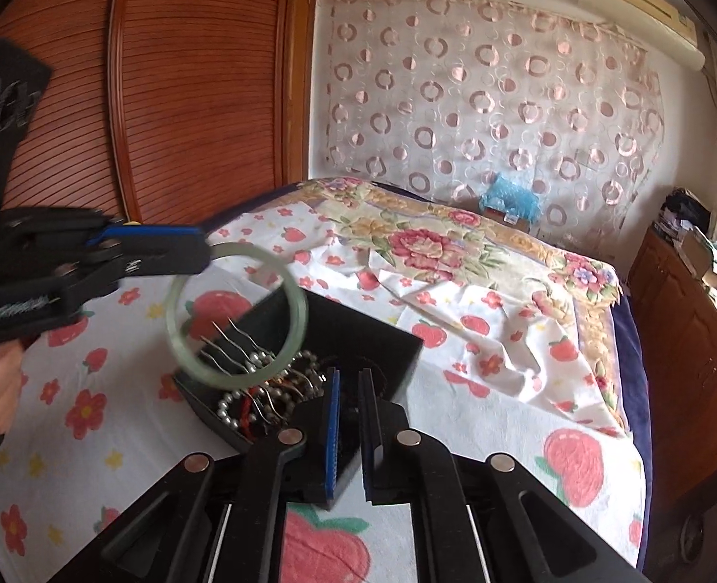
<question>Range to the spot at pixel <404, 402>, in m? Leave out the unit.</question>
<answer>0.23</answer>
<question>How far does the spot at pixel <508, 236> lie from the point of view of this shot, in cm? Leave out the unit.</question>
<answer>110</answer>
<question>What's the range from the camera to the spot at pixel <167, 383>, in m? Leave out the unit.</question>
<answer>0.22</answer>
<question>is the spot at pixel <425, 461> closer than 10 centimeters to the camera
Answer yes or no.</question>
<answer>yes</answer>
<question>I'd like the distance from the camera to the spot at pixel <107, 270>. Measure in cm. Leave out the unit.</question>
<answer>8</answer>
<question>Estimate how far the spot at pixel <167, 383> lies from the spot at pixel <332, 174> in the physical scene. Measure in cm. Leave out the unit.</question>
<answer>221</answer>
